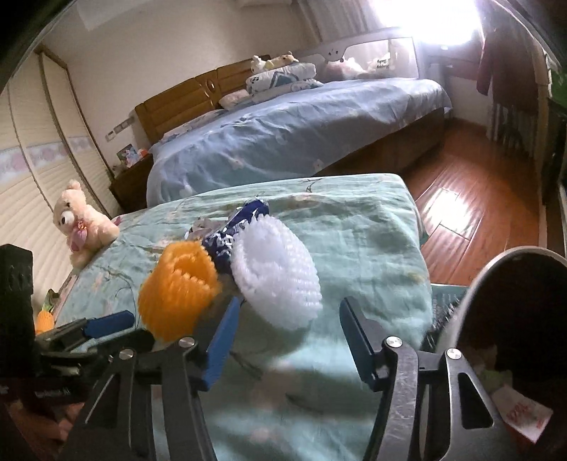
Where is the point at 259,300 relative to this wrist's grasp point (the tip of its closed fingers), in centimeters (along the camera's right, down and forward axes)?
(-1.8, -0.3, -0.3)

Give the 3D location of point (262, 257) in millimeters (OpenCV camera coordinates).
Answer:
(-17, 9, 139)

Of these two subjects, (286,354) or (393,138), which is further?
(393,138)

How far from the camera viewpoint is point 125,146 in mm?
1689

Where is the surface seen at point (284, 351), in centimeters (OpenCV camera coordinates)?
(-0.2, 7.4, 13.7)

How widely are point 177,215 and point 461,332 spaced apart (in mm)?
419

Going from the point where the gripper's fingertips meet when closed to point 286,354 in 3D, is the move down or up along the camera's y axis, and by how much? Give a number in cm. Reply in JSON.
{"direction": "down", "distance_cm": 3.9}

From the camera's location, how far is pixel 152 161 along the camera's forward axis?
67.37 inches

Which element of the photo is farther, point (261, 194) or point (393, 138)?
point (393, 138)

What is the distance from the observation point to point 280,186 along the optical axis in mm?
308

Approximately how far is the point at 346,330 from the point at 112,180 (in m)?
2.583

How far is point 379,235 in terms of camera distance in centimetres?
18.5

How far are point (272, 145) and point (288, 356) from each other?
53.3 cm

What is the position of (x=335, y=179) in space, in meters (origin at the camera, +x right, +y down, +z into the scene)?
(0.063, -0.086, 0.281)

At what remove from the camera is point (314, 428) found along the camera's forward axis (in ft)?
0.313

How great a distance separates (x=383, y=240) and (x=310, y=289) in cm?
8.6

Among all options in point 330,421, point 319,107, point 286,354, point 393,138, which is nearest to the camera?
point 330,421

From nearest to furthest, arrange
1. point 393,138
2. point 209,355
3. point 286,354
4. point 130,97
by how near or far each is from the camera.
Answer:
1. point 209,355
2. point 286,354
3. point 393,138
4. point 130,97

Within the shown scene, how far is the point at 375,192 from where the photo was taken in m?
0.231

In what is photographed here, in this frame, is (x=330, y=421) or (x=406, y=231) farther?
(x=406, y=231)

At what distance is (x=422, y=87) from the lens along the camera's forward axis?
82.7 centimetres

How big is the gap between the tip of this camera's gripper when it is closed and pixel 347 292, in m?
0.053

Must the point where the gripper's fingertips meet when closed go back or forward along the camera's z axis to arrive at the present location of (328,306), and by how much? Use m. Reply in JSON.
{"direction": "forward", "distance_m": 0.028}

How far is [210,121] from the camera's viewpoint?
160.2cm

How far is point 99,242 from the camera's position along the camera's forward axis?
40.0 cm

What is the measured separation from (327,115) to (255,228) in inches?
23.87

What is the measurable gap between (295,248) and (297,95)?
1.356 metres
